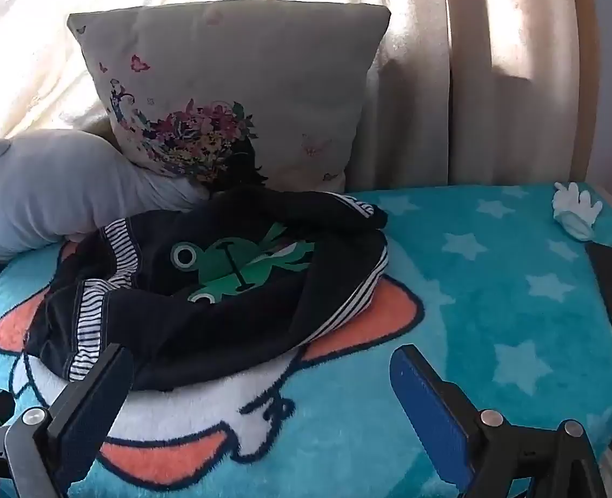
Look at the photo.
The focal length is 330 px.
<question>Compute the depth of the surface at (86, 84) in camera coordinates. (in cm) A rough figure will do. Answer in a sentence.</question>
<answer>From where the picture was taken, the surface at (86, 84) is about 39 centimetres away.</answer>
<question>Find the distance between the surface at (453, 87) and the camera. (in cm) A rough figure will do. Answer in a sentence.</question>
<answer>The range from the camera to the surface at (453, 87) is 42 centimetres.</answer>
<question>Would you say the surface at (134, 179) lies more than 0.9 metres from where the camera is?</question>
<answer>no</answer>
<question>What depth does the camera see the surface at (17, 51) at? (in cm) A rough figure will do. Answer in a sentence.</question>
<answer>The camera sees the surface at (17, 51) at a depth of 29 centimetres.</answer>
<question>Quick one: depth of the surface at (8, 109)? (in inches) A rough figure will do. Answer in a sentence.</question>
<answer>Looking through the camera, the surface at (8, 109) is about 13 inches away.</answer>
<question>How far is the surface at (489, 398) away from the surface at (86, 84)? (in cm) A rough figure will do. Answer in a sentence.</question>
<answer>The vector from the surface at (489, 398) to the surface at (86, 84) has a length of 64 centimetres.</answer>
